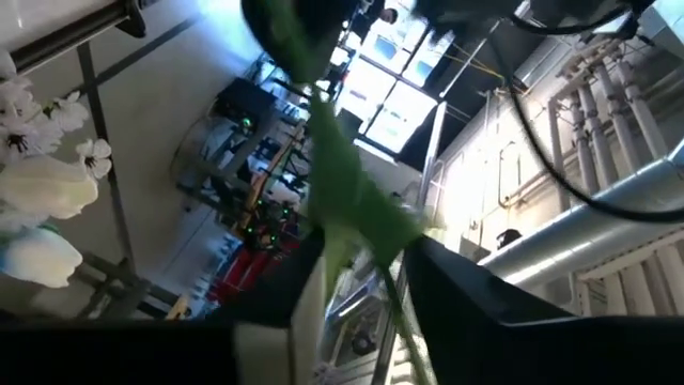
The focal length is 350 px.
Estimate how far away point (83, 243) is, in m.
2.466
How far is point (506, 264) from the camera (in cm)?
228.5
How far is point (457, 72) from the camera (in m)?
4.743
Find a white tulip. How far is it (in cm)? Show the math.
Location: (48, 187)
Endpoints: (43, 214), (53, 159)
Apparent size = √((53 - 43)² + (214 - 159)²) = 56 px
Actual size ≈ 3.2 cm
Distance = focal length · actual size / apparent size = 350 · 3.2 / 56 = 20.0 cm
